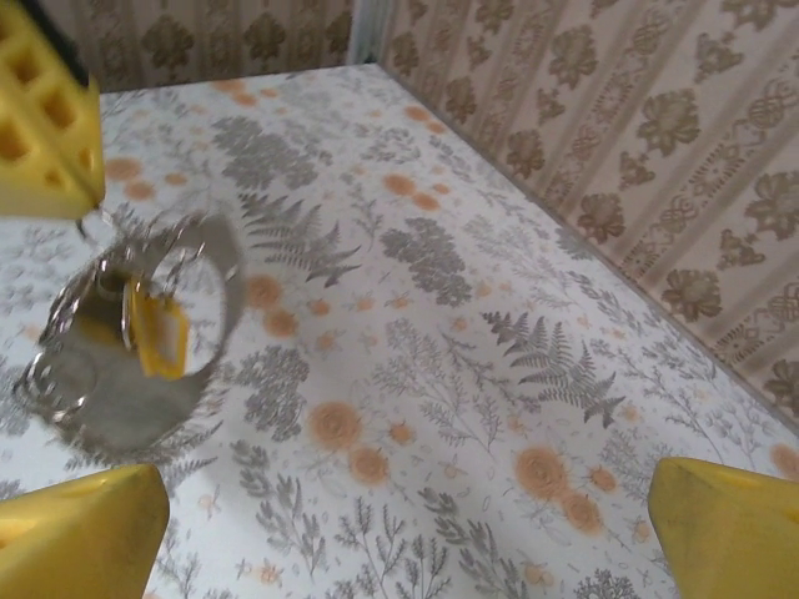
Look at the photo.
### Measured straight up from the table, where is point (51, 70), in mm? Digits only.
272

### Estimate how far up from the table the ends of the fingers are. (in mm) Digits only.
268

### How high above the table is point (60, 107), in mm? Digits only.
261

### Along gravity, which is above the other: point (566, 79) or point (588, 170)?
point (566, 79)

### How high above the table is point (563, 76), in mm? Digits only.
133

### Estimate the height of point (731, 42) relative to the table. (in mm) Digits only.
245

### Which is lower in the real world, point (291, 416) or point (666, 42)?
point (291, 416)

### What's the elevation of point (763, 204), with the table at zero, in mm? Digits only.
145

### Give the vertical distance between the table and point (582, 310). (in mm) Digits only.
0

